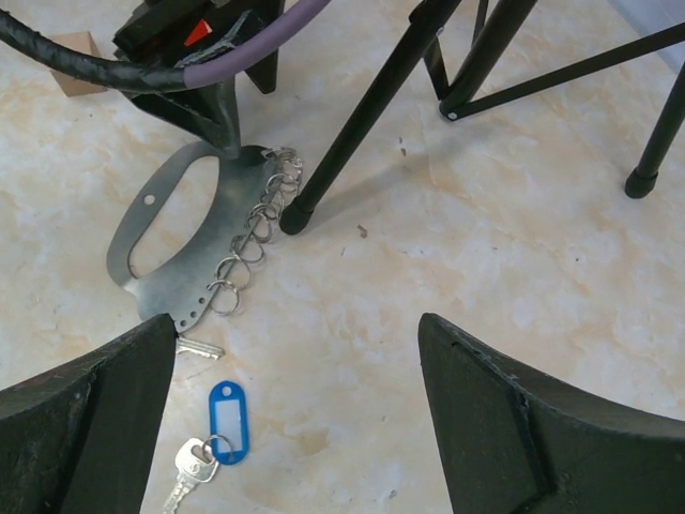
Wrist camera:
Estimate the distance from the camera to the tripod leg located at (664, 131). Report lengths in cm. Number only.
Answer:
30
How far left/right must the TCP travel to sit in line with the tripod leg located at (664, 131), in cm?
Answer:
23 to the right
